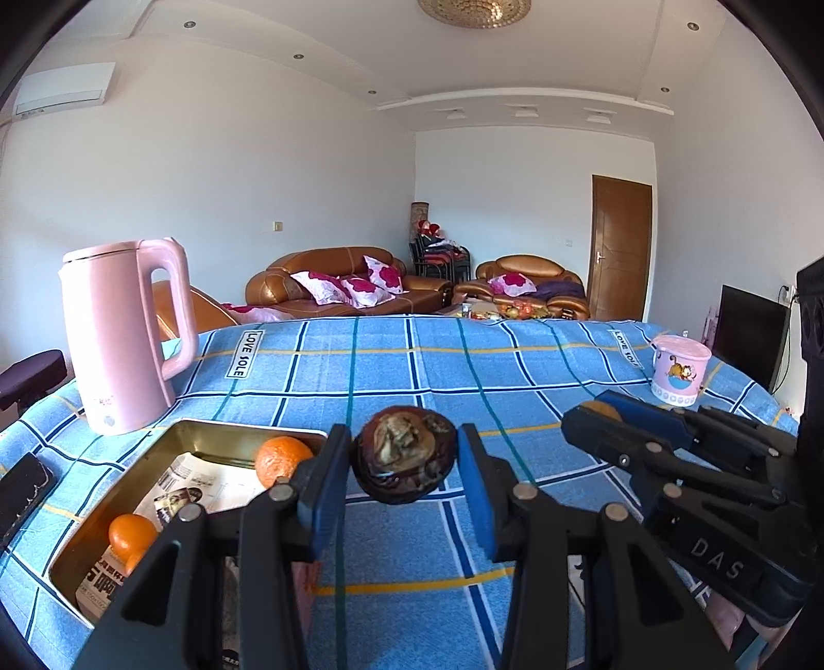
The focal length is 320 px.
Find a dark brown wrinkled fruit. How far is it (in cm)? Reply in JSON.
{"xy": [405, 450], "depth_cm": 10.5}
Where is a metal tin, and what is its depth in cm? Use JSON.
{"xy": [212, 440], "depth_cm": 23.0}
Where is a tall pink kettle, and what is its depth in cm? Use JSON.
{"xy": [135, 366], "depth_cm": 26.1}
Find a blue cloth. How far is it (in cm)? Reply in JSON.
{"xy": [422, 596], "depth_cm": 13.9}
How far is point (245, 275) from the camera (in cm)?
232.5
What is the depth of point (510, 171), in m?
3.620
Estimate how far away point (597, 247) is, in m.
3.443
